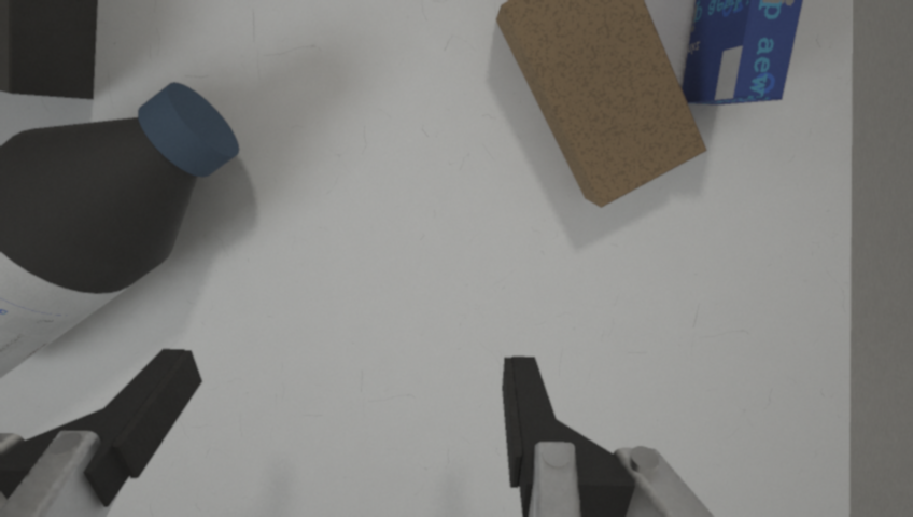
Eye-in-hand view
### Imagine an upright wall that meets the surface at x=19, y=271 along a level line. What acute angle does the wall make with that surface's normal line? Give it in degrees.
20

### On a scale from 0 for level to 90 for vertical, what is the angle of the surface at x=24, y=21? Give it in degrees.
90

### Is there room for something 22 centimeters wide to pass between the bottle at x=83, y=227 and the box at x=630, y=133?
No.

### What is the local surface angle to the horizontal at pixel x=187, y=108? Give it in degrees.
90

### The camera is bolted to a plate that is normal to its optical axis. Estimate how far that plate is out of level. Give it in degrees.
16

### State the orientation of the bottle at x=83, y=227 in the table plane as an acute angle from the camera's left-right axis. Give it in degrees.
33

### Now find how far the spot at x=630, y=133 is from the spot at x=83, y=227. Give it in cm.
19

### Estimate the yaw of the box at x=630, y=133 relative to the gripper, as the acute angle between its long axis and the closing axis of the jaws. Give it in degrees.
59

